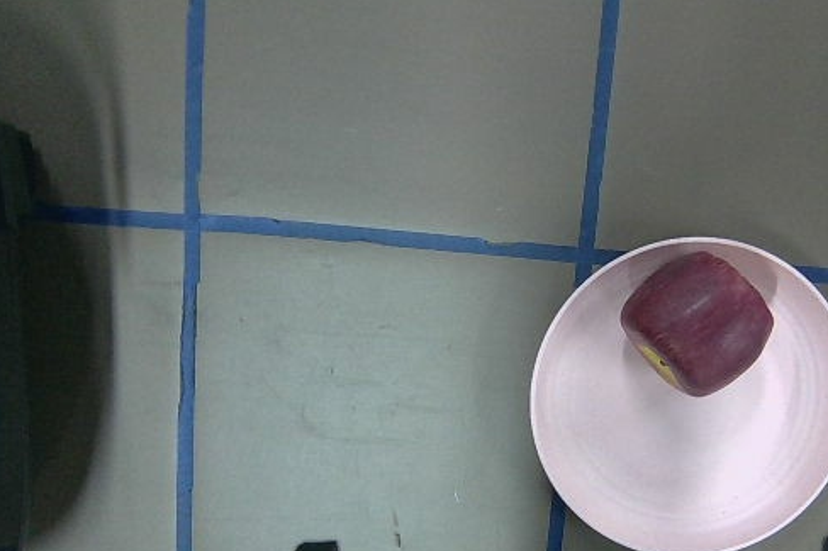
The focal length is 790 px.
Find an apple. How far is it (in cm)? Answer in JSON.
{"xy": [694, 319], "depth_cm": 42.0}
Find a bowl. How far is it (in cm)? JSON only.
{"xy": [674, 473], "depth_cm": 50.9}
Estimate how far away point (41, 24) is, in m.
0.457
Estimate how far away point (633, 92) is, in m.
0.474
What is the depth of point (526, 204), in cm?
48.4
